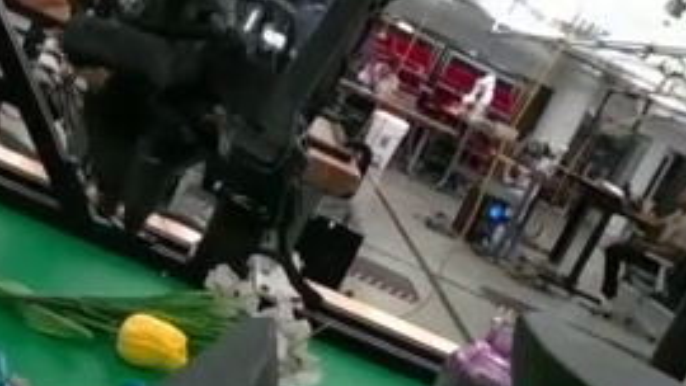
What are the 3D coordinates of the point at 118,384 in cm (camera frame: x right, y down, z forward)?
(-14.8, 12.6, 52.9)

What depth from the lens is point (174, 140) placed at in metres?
0.554

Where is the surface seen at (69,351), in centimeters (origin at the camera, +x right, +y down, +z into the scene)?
(-18.4, 10.6, 53.9)

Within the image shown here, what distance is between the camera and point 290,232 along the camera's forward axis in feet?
2.595

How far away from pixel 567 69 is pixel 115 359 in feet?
17.322

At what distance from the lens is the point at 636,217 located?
206.20 inches

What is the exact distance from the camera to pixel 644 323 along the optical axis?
516.5 centimetres

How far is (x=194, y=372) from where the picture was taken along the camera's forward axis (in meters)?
0.085

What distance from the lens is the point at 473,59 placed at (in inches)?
218.01

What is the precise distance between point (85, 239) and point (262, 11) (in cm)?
31.0

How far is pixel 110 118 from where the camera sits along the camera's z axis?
0.514 meters

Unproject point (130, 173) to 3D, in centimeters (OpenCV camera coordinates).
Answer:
(-13.8, -1.2, 52.6)

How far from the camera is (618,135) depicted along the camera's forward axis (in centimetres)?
544.2

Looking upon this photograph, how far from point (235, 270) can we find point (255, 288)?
3.2cm

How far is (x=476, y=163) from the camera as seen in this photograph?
5.429 metres
